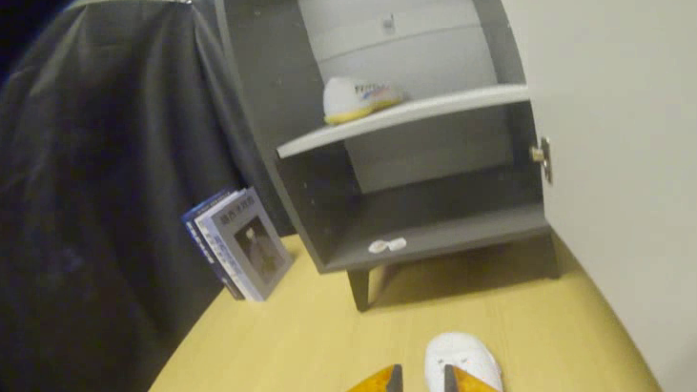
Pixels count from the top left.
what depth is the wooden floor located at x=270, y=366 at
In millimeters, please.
454 millimeters
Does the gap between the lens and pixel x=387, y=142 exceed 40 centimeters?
Yes
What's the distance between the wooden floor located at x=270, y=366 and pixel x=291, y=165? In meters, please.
0.378 meters
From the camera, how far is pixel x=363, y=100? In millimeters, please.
410 millimeters
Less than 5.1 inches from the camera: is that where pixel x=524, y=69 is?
No
